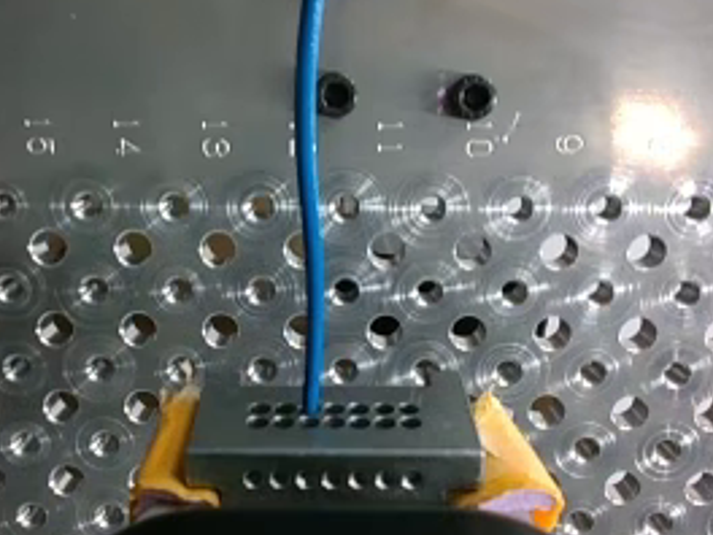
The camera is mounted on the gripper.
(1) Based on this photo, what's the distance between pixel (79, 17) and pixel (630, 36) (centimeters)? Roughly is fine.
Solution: That's roughly 12 cm.
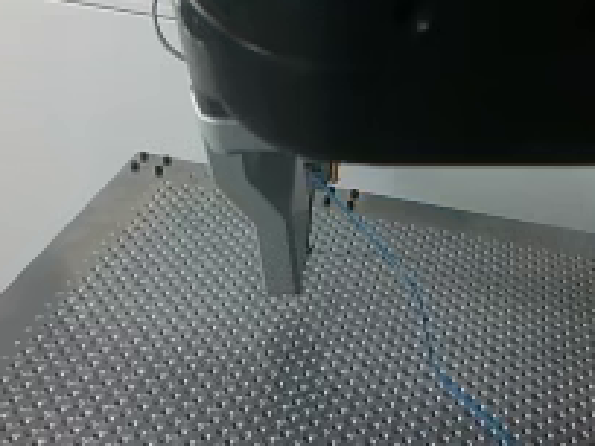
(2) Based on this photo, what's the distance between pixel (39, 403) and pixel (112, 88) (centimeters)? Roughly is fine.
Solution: That's roughly 98 cm.
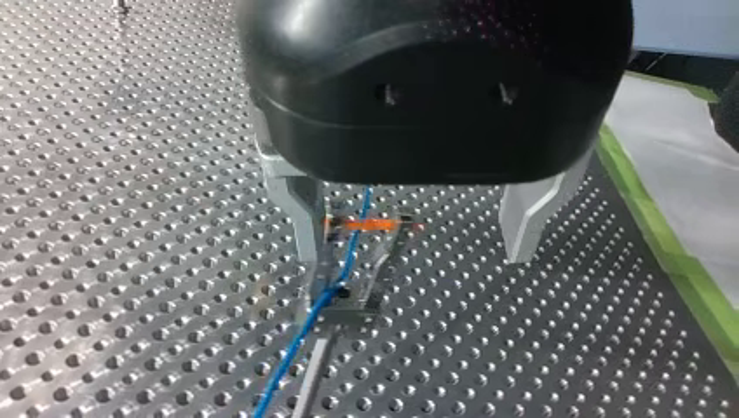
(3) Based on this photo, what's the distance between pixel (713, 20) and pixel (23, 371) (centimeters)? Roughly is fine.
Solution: That's roughly 102 cm.
